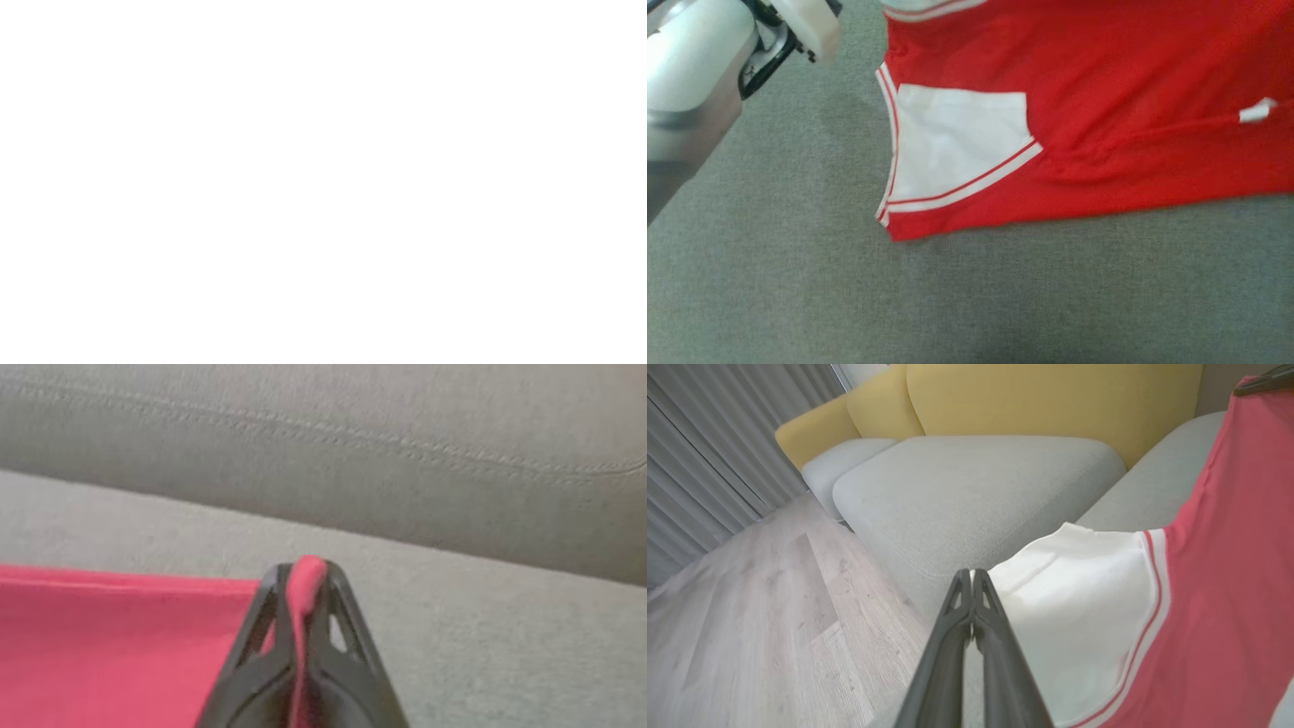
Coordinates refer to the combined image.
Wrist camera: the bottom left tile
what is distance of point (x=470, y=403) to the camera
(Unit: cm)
About 35.0 cm from the camera.
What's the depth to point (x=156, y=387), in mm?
It's 363 mm away.
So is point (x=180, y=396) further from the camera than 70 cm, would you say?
no
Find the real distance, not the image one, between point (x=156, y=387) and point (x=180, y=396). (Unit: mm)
Roughly 18 mm.
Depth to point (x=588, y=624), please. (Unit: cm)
23.6 cm, roughly.
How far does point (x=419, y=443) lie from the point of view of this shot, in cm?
That's 34.5 cm.
